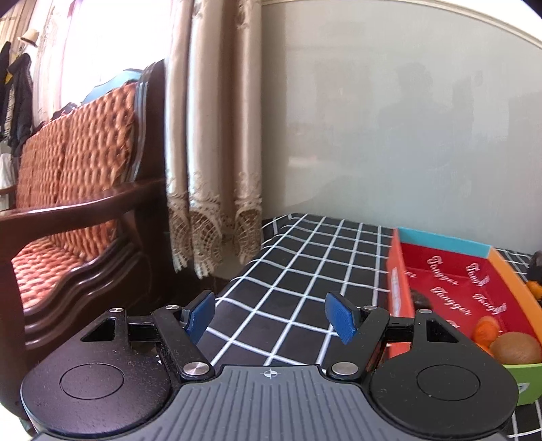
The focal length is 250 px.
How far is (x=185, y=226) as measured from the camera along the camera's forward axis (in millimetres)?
517

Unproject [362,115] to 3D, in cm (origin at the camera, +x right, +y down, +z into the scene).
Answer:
(19.2, -24.9, 46.4)

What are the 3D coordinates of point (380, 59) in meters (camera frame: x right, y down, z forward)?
(0.232, -0.367, 0.402)

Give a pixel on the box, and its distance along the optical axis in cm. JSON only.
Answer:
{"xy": [444, 242], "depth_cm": 29.6}

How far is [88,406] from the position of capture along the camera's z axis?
0.119 feet

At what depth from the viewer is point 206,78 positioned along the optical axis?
409mm

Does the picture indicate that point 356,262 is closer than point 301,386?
No

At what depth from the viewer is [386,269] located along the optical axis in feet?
1.07

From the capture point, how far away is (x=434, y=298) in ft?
0.84

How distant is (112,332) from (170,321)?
0.03 meters

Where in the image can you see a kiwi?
(515, 348)

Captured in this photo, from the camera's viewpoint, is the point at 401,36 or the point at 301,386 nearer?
the point at 301,386

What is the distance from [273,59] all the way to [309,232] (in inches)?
16.15

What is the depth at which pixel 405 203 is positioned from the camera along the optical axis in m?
0.49

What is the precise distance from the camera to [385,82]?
418mm

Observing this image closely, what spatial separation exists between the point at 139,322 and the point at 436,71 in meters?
0.61

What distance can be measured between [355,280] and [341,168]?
0.30 m

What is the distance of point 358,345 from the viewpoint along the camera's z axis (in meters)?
0.07

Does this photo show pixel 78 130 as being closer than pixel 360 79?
No

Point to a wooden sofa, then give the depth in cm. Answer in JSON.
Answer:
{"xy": [78, 190], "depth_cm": 61.2}
